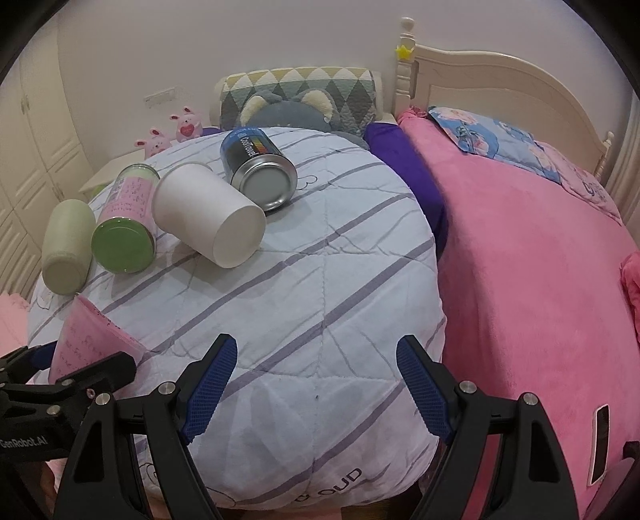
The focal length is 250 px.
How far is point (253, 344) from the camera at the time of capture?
148 mm

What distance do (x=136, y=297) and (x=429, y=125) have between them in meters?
1.118

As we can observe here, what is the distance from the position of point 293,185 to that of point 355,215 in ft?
0.214

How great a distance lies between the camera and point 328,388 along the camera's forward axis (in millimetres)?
130

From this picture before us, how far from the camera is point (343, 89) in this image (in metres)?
0.782

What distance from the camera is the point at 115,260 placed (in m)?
0.171

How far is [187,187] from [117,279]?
124mm

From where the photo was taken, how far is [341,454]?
0.368ft

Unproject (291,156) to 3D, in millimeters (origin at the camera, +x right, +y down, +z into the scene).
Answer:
(-33, -161, 312)

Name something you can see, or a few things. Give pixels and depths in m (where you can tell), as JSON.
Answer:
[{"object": "pink blanket", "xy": [520, 280], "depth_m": 0.358}, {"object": "pink cup", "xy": [86, 340]}]

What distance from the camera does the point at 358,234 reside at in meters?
0.207

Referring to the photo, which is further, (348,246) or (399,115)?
(399,115)

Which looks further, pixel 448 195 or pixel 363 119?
pixel 363 119

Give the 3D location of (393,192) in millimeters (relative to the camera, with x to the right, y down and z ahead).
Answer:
(85, -89, 252)

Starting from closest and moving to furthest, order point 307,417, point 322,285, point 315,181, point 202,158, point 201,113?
point 307,417 → point 322,285 → point 315,181 → point 202,158 → point 201,113

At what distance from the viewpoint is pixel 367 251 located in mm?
195

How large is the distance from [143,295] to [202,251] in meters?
0.076

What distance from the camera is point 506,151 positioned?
67.5 cm
